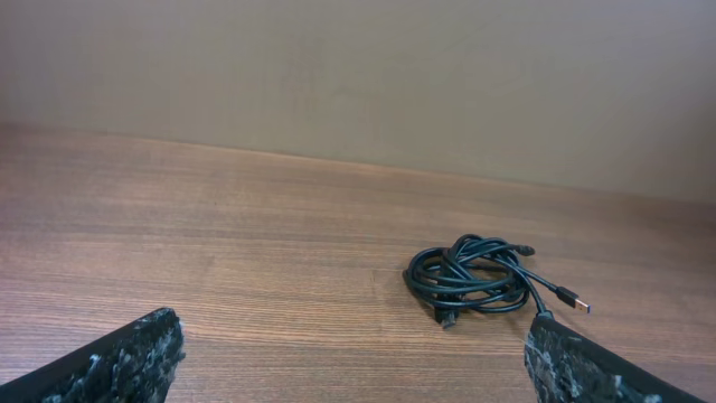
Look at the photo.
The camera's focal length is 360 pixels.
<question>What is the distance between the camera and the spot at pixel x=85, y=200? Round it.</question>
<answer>Around 41 centimetres.</answer>
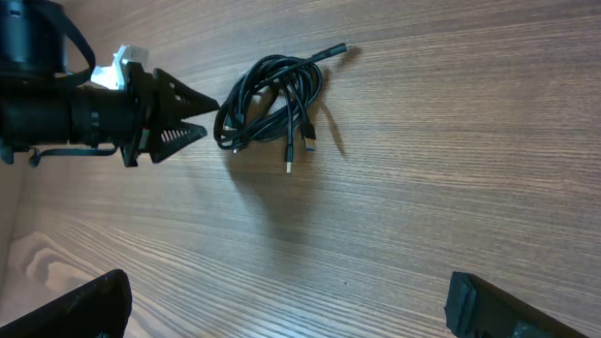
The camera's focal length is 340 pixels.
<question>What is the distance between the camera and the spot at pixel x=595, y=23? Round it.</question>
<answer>Around 27 centimetres.</answer>
